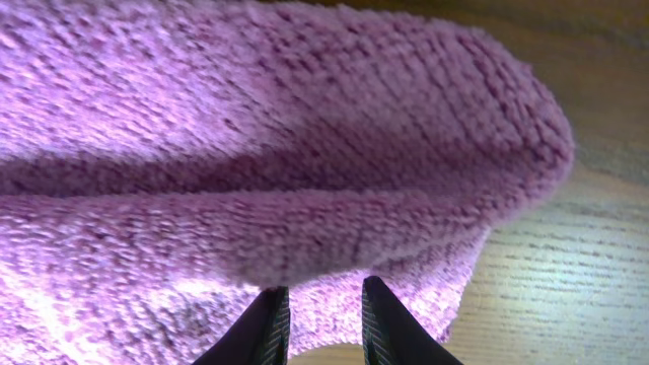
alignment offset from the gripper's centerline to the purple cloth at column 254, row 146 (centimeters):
1.7 left, then 4.5 up
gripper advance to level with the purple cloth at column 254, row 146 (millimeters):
6
